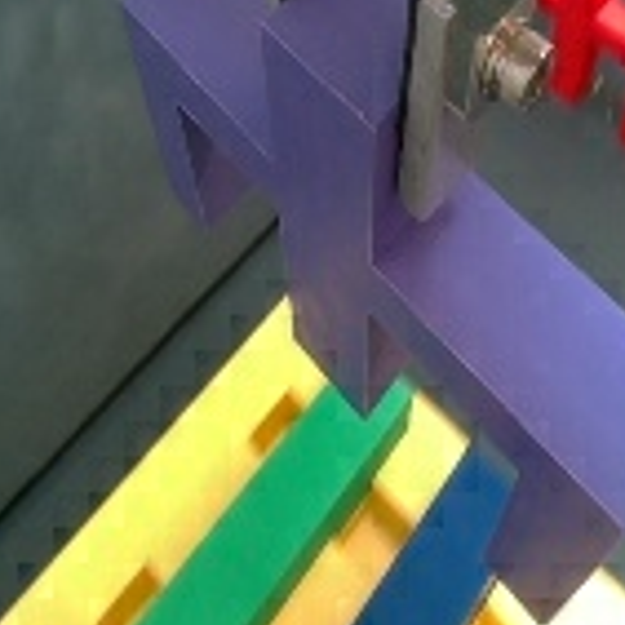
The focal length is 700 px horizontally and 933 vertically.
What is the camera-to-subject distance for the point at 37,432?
43.3cm

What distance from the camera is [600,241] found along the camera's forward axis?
20.07 inches

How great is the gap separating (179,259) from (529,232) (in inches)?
13.95

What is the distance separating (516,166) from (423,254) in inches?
16.66

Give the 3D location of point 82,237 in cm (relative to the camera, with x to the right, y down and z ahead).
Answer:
(-14.6, -3.6, 44.2)

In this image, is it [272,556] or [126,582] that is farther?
[126,582]

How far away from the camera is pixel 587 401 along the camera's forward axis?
140mm

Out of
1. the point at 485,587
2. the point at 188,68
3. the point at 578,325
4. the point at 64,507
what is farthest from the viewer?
the point at 64,507

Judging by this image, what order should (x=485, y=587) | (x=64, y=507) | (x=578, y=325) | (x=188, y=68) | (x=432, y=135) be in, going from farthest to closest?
1. (x=64, y=507)
2. (x=485, y=587)
3. (x=188, y=68)
4. (x=578, y=325)
5. (x=432, y=135)

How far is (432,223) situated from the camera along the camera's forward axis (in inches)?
6.18

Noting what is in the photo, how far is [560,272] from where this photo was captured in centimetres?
15.0

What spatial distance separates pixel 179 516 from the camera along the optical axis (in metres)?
0.369

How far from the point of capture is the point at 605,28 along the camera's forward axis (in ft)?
1.704

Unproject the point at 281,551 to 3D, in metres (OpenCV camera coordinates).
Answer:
(-0.014, 0.083, 0.331)

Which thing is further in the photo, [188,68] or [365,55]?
[188,68]

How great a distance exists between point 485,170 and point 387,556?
266 mm

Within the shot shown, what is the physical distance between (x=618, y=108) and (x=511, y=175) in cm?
11.5

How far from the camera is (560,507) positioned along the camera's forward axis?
0.475 ft

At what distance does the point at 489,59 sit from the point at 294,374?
0.304 meters

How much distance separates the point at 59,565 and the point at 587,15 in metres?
0.463

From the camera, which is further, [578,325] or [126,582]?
[126,582]

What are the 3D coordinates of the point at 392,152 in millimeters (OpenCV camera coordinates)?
(16, -23, 134)

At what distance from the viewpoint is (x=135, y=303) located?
1.520ft
